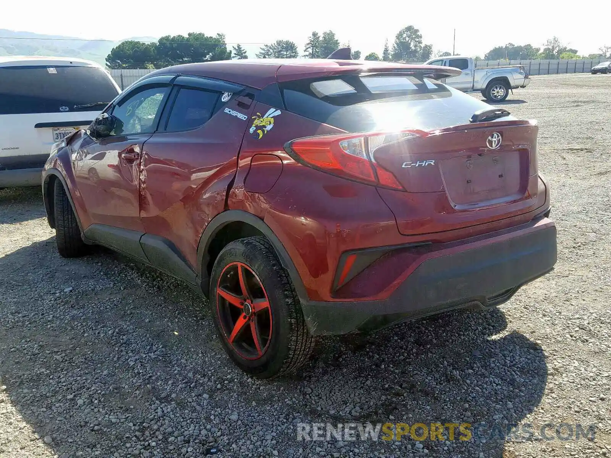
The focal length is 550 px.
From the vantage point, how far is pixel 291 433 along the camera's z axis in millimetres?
2596

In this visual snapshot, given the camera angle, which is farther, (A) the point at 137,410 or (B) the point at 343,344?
(B) the point at 343,344

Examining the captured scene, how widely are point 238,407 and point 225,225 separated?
0.96 metres

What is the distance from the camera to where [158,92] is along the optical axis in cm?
388

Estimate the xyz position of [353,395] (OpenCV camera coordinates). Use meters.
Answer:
(0.25, 0.87, 2.87)

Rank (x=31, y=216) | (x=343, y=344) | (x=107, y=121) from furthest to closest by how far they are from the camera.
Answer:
(x=31, y=216) > (x=107, y=121) > (x=343, y=344)

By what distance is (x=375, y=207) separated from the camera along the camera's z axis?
8.04 feet

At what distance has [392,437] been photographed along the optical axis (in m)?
2.53

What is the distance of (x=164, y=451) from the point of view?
97.8 inches

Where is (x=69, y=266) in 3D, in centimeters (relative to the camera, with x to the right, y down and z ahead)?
(-214, 34, 496)

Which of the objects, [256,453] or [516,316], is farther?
[516,316]

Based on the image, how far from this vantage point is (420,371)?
10.0 ft

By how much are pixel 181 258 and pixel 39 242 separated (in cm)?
298

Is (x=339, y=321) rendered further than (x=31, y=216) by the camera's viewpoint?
No

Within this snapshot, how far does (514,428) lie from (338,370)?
972 mm

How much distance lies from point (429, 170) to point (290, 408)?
1375 mm

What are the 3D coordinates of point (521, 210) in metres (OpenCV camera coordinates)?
(1.15, -0.10, 2.90)

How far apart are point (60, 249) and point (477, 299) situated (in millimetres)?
3999

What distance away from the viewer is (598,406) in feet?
8.74

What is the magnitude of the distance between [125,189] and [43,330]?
3.60 ft

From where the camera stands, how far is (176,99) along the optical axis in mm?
3635

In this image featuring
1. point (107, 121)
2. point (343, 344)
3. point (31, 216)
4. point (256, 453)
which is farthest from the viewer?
point (31, 216)

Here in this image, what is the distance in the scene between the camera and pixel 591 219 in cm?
557
